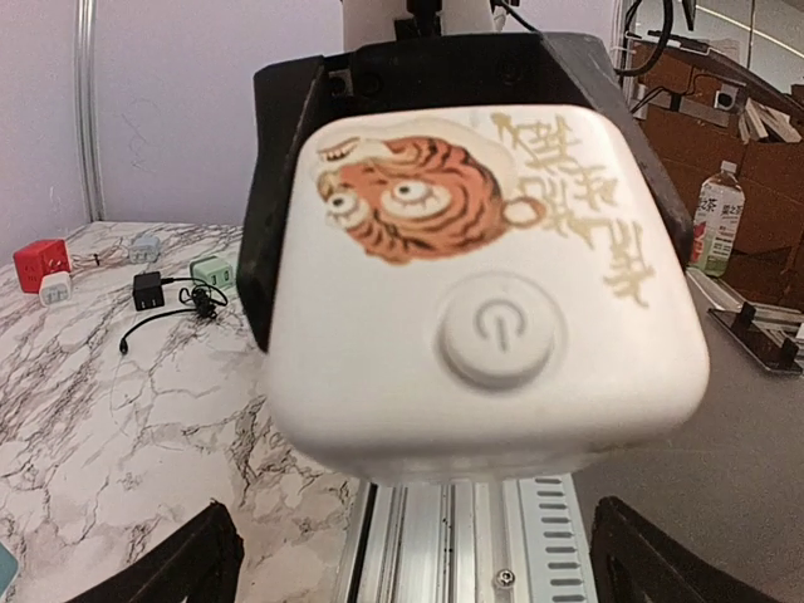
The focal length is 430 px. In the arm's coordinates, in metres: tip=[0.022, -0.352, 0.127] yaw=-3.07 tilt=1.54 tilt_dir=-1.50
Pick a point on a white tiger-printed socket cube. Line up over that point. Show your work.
White tiger-printed socket cube: pixel (486, 320)
Going straight down, the gripper lands at: (413, 531)
Error right in the picture ≈ 0.003 m
Error up in the picture ≈ -0.020 m (measured parallel to the ground, though from here the point appears above the landing spot)
Picture right, in the arm's axes = (cos(yaw), sin(yaw)) = (cos(-3.07), sin(-3.07)) = (-0.997, -0.072)
Picture up, in the arm's axes = (-sin(yaw), cos(yaw)) = (0.072, -0.997)
Move = error right · picture right + error up · picture up = 0.003 · (-0.997, -0.072) + (-0.020) · (0.072, -0.997) = (-0.004, 0.020) m
Goal = tip + move = (0.022, -0.352) + (-0.004, 0.020) = (0.018, -0.332) m
Length of the move = √((-0.004)² + 0.020²) = 0.02040 m
Lined up before the move (within 0.02 m)? 0.02040 ≥ 0.02, so no
